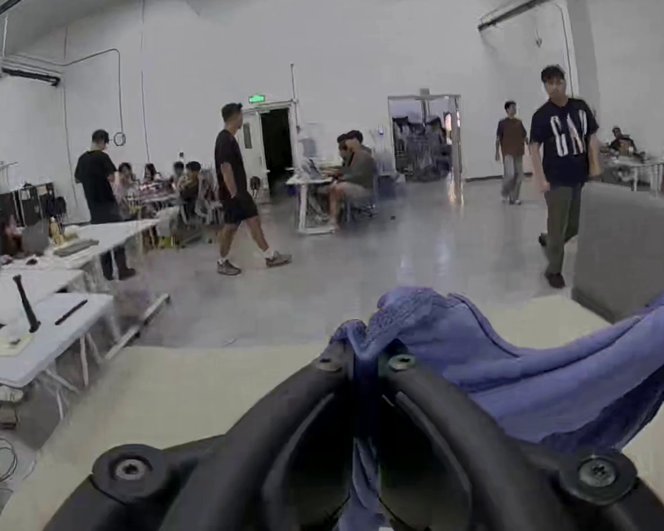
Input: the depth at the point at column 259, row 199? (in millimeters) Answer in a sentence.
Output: Seen from the camera, the point at column 259, row 199 lies at a depth of 6681 mm.
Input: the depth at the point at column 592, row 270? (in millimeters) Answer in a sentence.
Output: Seen from the camera, the point at column 592, row 270 lies at a depth of 1018 mm.
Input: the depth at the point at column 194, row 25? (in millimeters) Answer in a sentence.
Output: Seen from the camera, the point at column 194, row 25 lies at a depth of 5239 mm.
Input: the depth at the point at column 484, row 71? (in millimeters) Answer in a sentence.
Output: Seen from the camera, the point at column 484, row 71 lies at a depth of 5859 mm.
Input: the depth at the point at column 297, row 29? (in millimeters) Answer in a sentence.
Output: Seen from the camera, the point at column 297, row 29 lies at a depth of 5435 mm.
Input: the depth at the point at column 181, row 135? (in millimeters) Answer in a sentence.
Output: Seen from the camera, the point at column 181, row 135 lies at a depth of 6144 mm.
